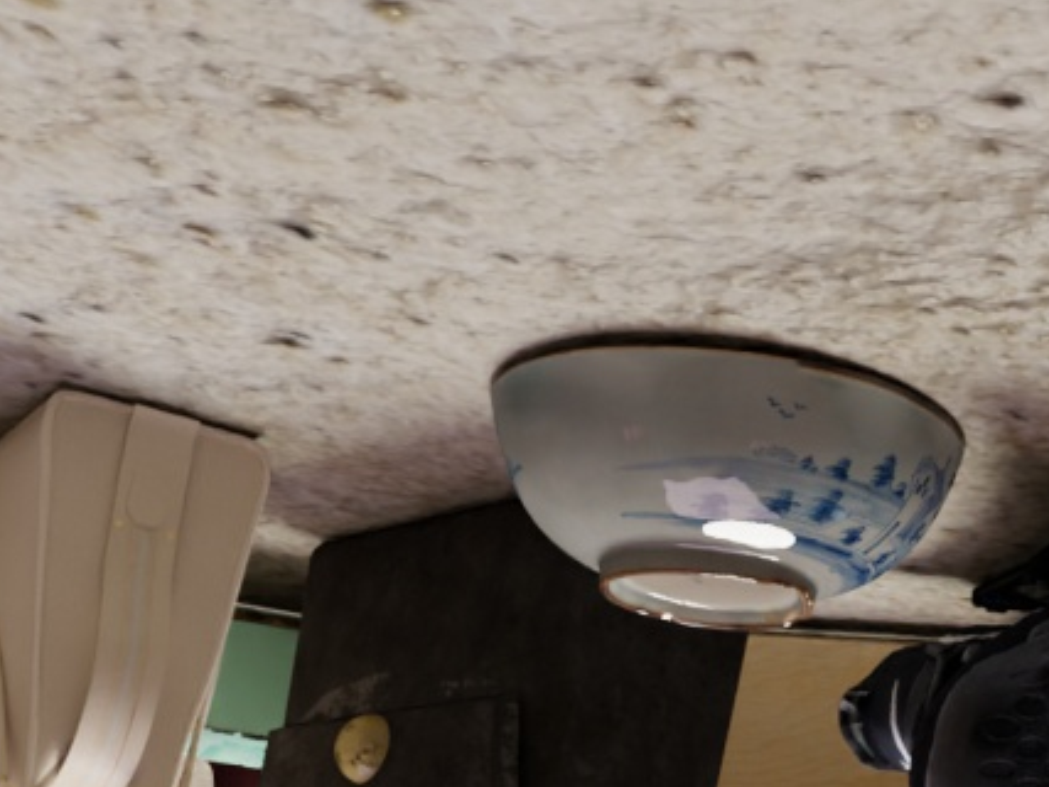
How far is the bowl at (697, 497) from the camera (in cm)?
68.8
